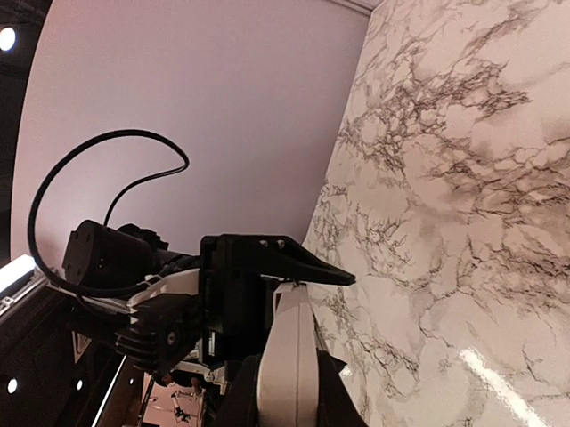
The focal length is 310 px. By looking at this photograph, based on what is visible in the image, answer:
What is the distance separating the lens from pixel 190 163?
2.498ft

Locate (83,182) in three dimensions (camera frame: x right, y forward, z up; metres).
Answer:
(-0.544, 0.739, 0.080)

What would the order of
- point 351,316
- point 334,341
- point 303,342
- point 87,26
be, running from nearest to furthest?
point 303,342, point 351,316, point 334,341, point 87,26

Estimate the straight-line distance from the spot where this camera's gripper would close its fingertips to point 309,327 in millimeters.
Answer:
15

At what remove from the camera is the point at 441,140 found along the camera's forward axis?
1.013ft

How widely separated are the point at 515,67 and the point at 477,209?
14.0cm

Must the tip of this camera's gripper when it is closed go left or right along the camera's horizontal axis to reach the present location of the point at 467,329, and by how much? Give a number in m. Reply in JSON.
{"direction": "right", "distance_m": 0.153}

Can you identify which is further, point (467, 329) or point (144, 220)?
point (144, 220)

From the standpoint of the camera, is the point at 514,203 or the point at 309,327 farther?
the point at 514,203

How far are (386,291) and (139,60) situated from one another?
0.780 metres

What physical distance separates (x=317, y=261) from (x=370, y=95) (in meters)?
0.469

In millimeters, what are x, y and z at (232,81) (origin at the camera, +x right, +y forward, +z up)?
(-117, 728, 331)

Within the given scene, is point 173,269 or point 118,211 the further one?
point 118,211

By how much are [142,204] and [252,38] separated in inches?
20.71

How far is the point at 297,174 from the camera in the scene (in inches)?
31.16

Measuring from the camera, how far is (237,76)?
727 mm

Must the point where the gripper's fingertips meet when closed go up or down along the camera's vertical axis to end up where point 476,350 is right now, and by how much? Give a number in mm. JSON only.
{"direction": "down", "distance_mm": 57}

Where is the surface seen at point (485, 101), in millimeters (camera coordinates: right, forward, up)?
(204, 240, 107)

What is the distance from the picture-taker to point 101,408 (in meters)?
3.561

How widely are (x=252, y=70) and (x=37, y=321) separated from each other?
13.263 ft

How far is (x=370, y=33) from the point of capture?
63.1 centimetres

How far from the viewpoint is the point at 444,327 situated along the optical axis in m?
0.232

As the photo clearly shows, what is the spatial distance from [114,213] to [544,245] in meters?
0.883

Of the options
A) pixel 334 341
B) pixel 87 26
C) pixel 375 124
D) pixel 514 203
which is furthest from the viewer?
pixel 87 26

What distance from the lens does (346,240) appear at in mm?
512

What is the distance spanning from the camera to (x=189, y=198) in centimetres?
78.1

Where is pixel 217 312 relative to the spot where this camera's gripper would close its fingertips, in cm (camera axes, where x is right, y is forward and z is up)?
(-4.2, 10.1, -1.6)
